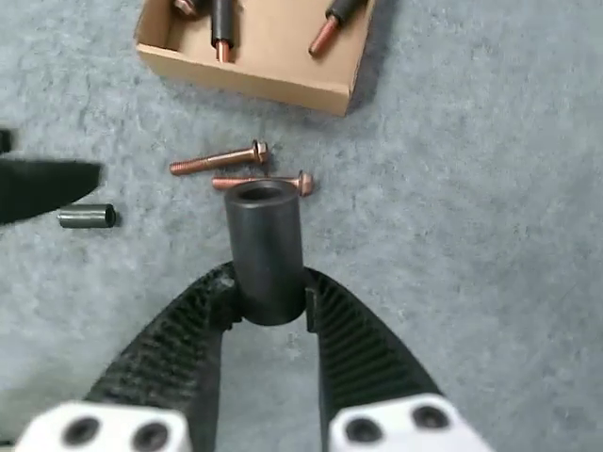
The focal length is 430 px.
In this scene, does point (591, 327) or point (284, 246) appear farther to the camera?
point (591, 327)

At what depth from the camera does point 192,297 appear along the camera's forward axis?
0.378 ft

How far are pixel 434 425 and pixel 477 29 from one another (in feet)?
1.070

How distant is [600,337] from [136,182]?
0.353 meters

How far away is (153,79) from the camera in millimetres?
326

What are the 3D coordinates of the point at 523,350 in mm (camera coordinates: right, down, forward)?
(159, 92, 301)

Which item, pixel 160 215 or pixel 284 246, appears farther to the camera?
pixel 160 215

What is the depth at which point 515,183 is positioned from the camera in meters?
0.315

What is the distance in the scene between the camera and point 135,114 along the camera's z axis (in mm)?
324

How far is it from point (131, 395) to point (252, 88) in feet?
0.858

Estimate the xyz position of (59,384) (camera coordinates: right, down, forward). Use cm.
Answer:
(-16.8, 11.7, 30.4)

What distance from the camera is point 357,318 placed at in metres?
0.109

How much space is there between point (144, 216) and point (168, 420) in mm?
262

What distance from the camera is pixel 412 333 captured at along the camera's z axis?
30.2 centimetres

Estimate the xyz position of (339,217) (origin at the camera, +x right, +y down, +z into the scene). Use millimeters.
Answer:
(31, -1, 312)

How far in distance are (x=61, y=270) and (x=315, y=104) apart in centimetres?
22.0

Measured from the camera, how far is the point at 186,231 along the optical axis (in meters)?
0.314

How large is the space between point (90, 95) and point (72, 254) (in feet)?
0.395

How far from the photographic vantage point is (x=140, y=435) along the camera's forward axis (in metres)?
0.071

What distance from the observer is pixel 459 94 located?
32.1 centimetres

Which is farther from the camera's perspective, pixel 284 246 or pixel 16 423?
pixel 16 423
